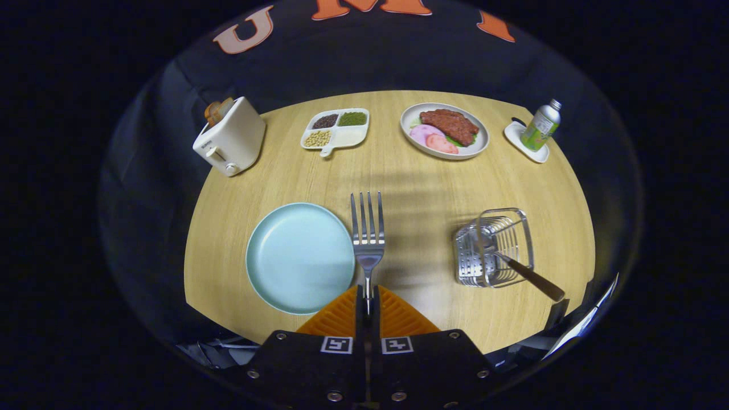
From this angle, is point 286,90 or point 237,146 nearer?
point 237,146

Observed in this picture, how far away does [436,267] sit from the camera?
258 millimetres

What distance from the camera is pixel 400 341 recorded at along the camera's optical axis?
0.203 ft

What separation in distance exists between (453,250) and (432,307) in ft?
0.349

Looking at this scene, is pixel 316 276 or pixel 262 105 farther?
pixel 262 105

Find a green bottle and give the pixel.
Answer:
(541, 125)

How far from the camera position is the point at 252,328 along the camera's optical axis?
0.801ft

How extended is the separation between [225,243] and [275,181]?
0.667 ft

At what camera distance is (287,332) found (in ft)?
0.210

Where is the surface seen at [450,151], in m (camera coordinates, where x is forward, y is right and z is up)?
(0.328, 0.163, 0.140)

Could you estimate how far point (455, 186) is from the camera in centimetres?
30.9

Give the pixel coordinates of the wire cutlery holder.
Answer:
(494,247)

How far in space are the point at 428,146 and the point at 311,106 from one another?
1.445 feet

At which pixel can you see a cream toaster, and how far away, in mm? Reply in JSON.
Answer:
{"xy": [230, 136], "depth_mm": 304}

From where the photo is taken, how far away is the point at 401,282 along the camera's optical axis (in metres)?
0.259

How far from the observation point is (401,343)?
6.1 centimetres

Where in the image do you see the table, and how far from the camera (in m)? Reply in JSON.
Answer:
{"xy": [410, 182], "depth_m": 0.328}

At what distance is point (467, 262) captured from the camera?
8.68 inches

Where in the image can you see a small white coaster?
(539, 156)

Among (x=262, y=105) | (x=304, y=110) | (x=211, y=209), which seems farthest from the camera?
(x=262, y=105)

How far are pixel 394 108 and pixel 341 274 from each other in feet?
1.584

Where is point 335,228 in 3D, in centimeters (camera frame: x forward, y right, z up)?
(29.1, -5.2, -2.9)
